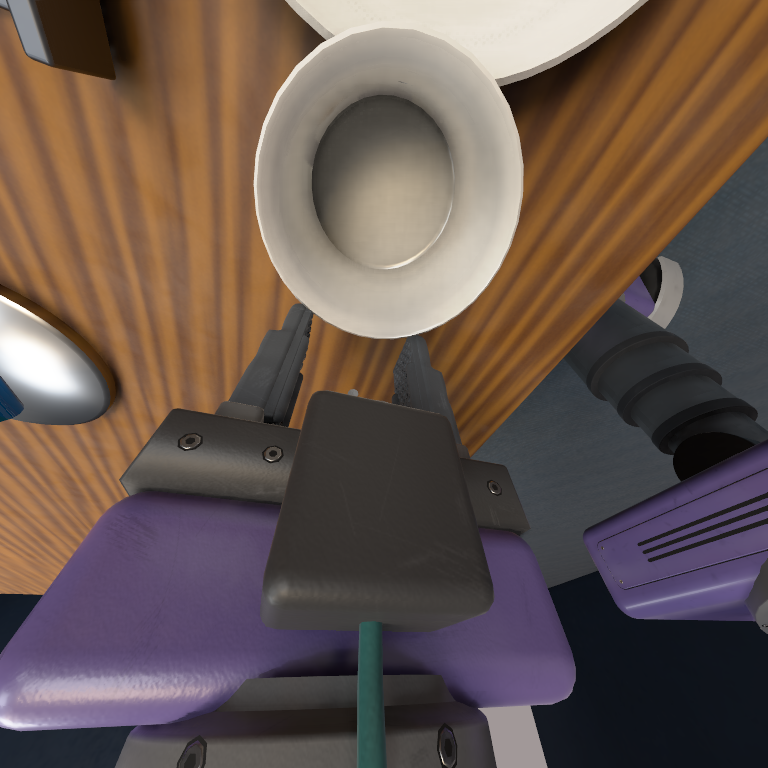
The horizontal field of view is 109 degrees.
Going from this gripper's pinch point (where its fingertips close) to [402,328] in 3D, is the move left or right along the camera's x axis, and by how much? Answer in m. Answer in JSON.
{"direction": "right", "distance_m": 0.025}

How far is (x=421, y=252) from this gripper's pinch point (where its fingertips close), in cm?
9.6

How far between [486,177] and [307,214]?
10.0 cm

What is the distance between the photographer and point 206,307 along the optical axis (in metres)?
0.231

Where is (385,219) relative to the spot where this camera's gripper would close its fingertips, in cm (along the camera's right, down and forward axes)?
(1.6, -8.8, 3.2)

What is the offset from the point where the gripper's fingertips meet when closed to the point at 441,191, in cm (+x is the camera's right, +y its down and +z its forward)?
(5.3, -10.1, 2.2)

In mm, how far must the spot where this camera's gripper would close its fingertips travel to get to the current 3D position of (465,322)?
132

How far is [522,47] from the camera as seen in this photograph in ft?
0.378

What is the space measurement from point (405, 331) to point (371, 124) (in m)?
0.121

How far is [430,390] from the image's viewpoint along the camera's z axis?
119mm

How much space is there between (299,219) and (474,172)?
9.2 centimetres

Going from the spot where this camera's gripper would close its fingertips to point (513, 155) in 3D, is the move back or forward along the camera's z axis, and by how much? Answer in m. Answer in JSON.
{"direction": "back", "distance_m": 0.055}

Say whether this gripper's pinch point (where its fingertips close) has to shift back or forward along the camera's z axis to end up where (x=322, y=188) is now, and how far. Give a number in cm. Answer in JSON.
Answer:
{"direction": "forward", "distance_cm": 2.0}

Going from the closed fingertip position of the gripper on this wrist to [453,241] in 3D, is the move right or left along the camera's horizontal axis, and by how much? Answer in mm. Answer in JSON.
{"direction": "right", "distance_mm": 58}

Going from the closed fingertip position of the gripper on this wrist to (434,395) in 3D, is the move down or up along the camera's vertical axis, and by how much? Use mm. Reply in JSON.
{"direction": "down", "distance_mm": 29}

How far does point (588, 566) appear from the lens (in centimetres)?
353.6

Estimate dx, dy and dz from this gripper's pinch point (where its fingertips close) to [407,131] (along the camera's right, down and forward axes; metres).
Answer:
(0.029, -0.122, 0.003)

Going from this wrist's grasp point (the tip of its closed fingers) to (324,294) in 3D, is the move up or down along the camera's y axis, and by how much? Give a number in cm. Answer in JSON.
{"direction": "up", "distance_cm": 2.3}

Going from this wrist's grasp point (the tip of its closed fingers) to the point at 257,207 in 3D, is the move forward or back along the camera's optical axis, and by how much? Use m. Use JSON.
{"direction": "back", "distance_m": 0.048}

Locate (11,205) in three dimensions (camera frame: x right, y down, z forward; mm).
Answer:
(-244, -117, 180)
